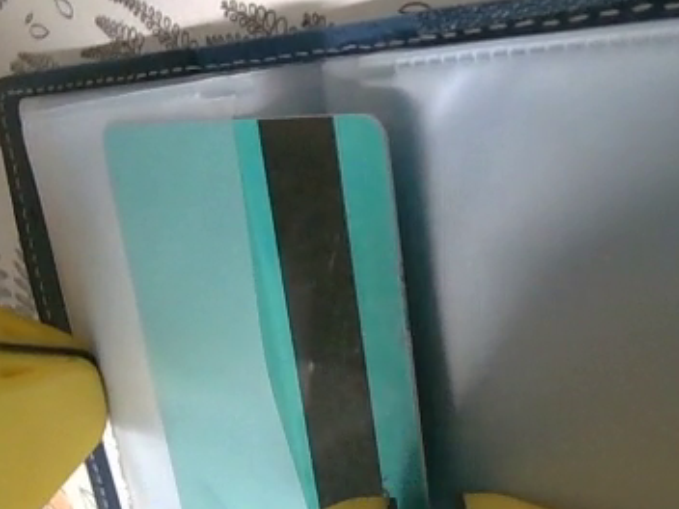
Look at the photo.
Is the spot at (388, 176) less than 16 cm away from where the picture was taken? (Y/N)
Y
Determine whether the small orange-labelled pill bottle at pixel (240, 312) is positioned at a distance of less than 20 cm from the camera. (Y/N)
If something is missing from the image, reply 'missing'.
missing
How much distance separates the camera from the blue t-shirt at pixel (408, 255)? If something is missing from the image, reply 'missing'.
missing
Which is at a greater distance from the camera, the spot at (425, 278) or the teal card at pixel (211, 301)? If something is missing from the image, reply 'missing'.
the teal card at pixel (211, 301)
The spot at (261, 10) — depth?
10.7 cm
